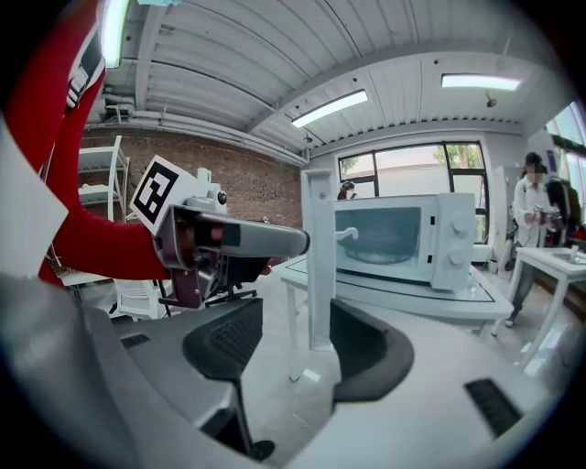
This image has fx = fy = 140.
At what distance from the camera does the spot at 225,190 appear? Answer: 2.37 meters
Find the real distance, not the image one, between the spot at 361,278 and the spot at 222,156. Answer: 2.86 meters
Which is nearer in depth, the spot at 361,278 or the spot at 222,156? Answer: the spot at 361,278
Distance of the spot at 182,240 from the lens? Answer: 0.10 meters
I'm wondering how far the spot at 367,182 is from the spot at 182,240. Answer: 3.71 meters
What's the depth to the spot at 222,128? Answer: 1.80 meters
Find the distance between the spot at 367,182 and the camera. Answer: 3.04 meters
